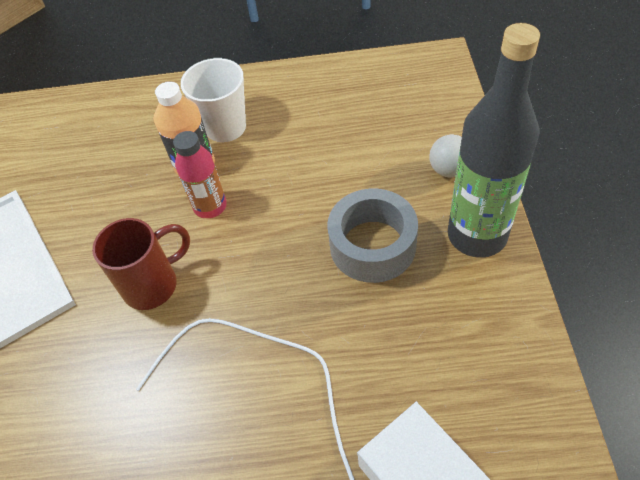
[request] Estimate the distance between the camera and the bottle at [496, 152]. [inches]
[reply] 24.1
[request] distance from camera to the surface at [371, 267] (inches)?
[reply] 28.7
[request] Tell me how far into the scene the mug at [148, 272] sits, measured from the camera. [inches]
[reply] 27.9
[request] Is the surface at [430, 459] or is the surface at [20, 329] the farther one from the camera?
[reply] surface at [20, 329]
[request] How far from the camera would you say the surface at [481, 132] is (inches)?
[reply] 24.1
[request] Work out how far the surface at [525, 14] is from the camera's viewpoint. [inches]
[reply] 78.5
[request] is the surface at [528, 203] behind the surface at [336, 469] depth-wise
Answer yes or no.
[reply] Yes.
